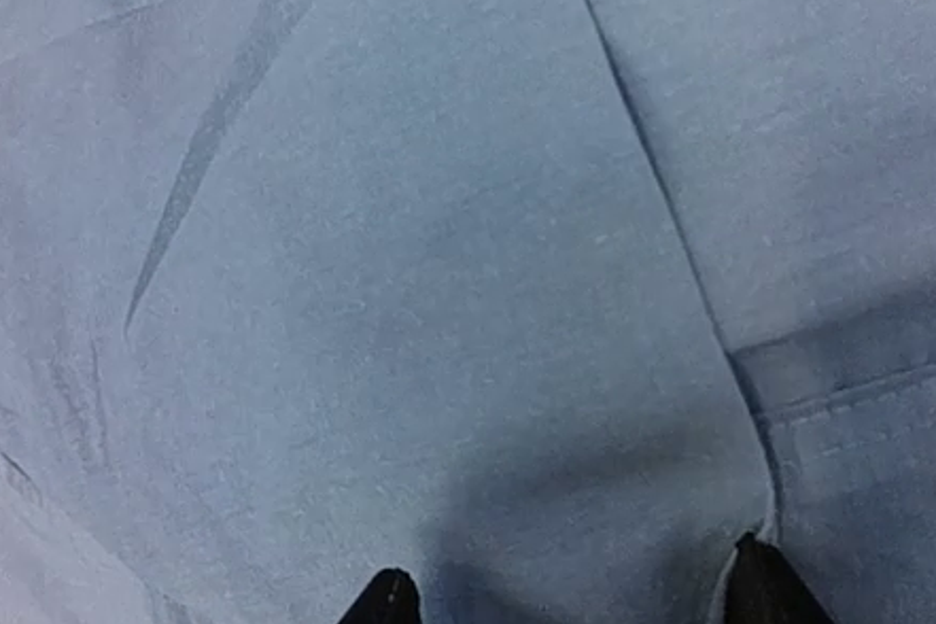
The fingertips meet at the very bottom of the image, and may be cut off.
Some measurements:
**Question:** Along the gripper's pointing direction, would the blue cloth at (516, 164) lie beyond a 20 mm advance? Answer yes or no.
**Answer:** Yes.

